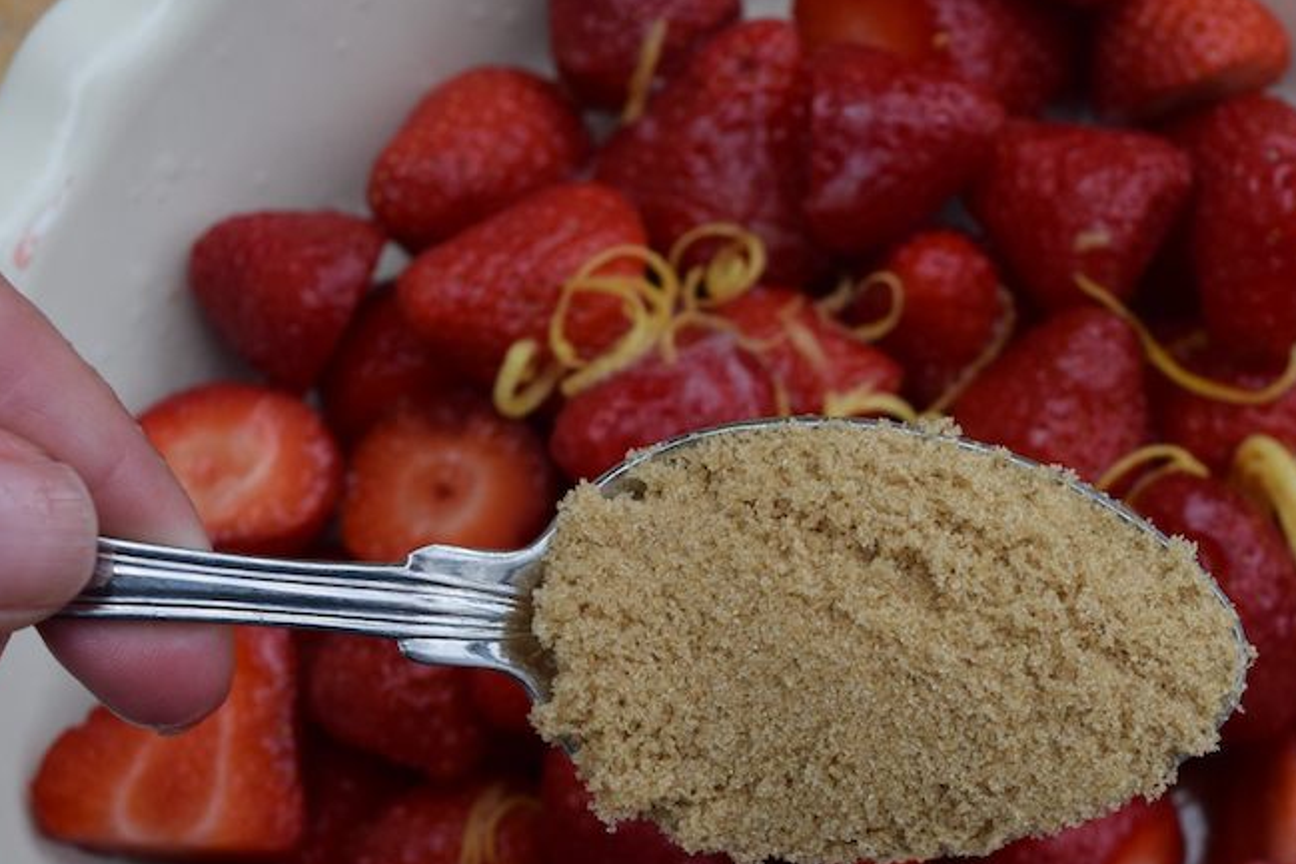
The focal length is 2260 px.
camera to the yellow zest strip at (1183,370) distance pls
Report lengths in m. 0.291 m.
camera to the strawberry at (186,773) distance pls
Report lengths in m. 0.269 m.
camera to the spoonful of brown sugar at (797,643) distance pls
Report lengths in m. 0.217 m.
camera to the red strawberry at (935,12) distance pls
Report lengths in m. 0.288 m.
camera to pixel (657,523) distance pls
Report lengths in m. 0.224 m.
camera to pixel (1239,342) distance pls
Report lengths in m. 0.283 m.
